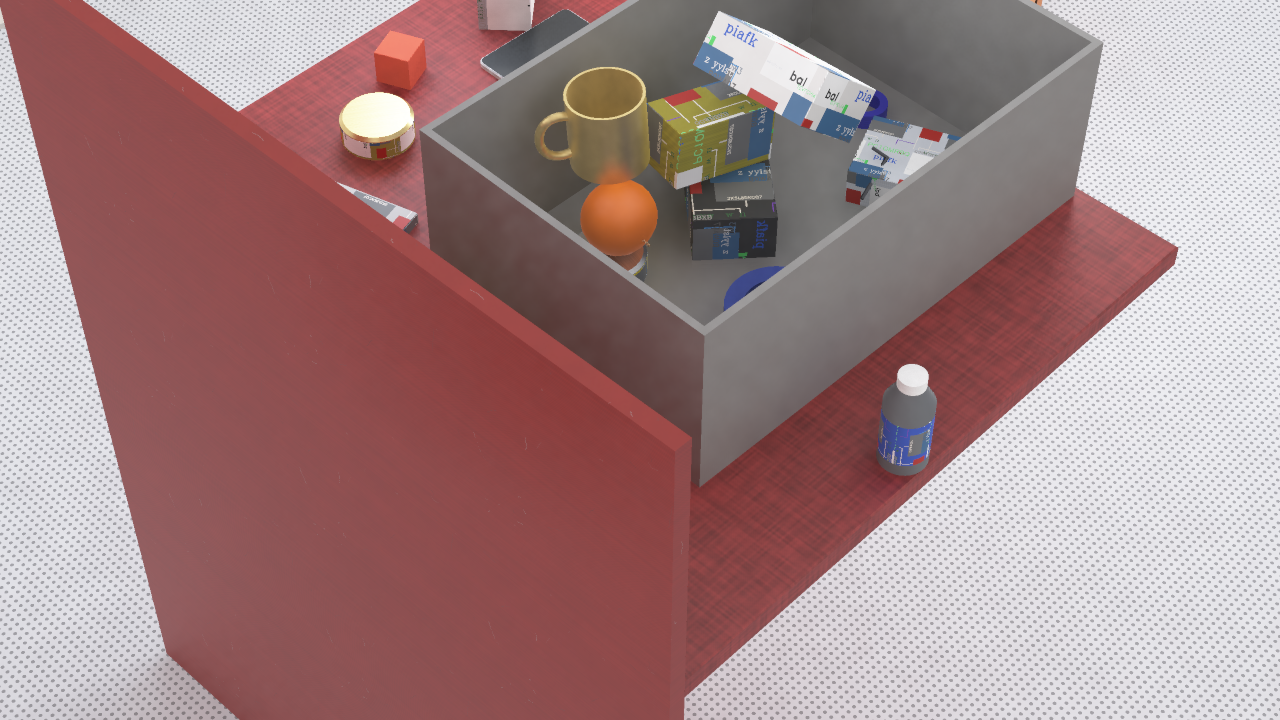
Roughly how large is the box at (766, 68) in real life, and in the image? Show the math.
Physical size ≈ 18.4 cm
Opposite edges: (706, 36), (860, 120)
Size in pixels = √((860 - 706)² + (120 - 36)²) = 175 px
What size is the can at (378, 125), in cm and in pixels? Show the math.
Physical size ≈ 8.4 cm
Opposite edges: (340, 131), (414, 121)
Size in pixels = √((414 - 340)² + (131 - 121)²) = 75 px
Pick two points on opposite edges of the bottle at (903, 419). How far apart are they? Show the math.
Physical size ≈ 5.2 cm
Opposite edges: (880, 416), (933, 423)
Size in pixels = √((933 - 880)² + (423 - 416)²) = 53 px
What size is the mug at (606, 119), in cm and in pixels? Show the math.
Physical size ≈ 11.9 cm
Opposite edges: (577, 173), (632, 73)
Size in pixels = √((632 - 577)² + (173 - 73)²) = 114 px
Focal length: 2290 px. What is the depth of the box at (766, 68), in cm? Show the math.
Distance from the camera = focal length · physical size / size in pixels = 2290 · 18.4 / 175 = 240.8 cm
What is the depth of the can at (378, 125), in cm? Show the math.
Distance from the camera = focal length · physical size / size in pixels = 2290 · 8.4 / 75 = 256.5 cm
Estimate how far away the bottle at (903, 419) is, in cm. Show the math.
Distance from the camera = focal length · physical size / size in pixels = 2290 · 5.2 / 53 = 224.7 cm
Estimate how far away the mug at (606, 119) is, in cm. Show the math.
Distance from the camera = focal length · physical size / size in pixels = 2290 · 11.9 / 114 = 239.0 cm
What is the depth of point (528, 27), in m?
2.752
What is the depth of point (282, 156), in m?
2.071
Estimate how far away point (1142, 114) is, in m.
3.911
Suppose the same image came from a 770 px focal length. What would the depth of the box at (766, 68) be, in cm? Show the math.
Distance from the camera = focal length · physical size / size in pixels = 770 · 18.4 / 175 = 81.0 cm
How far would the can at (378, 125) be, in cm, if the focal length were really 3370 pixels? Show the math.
Distance from the camera = focal length · physical size / size in pixels = 3370 · 8.4 / 75 = 377.4 cm
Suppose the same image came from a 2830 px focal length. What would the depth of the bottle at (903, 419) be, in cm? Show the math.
Distance from the camera = focal length · physical size / size in pixels = 2830 · 5.2 / 53 = 277.7 cm
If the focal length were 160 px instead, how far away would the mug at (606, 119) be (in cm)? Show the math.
Distance from the camera = focal length · physical size / size in pixels = 160 · 11.9 / 114 = 16.7 cm
